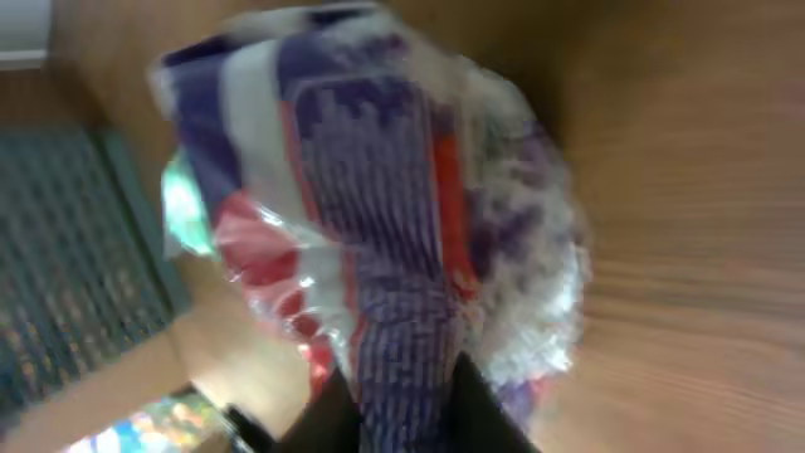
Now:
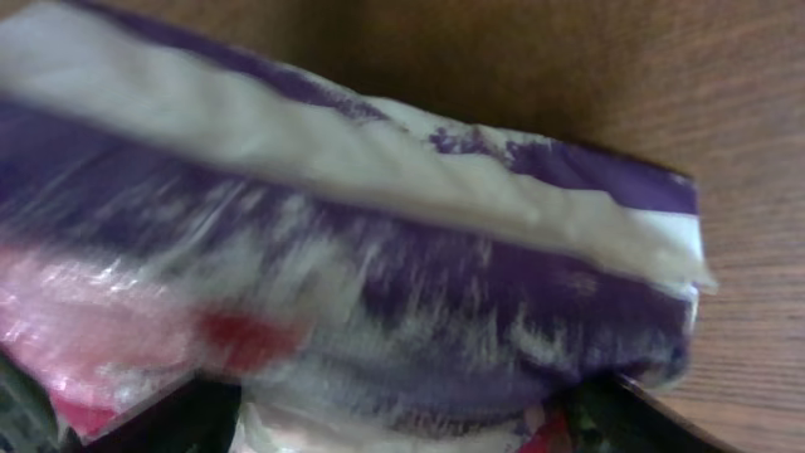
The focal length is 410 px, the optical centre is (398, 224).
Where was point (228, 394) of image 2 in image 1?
on the gripper
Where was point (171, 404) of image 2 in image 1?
on the gripper
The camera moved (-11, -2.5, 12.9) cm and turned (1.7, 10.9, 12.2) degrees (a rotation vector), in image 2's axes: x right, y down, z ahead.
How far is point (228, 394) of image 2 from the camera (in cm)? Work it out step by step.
Match in image 1: it moves with the camera, so can't triangulate
Estimated depth ≈ 8.1 cm
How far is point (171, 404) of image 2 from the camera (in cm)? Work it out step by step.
Match in image 1: it moves with the camera, so can't triangulate
Estimated depth ≈ 6.8 cm
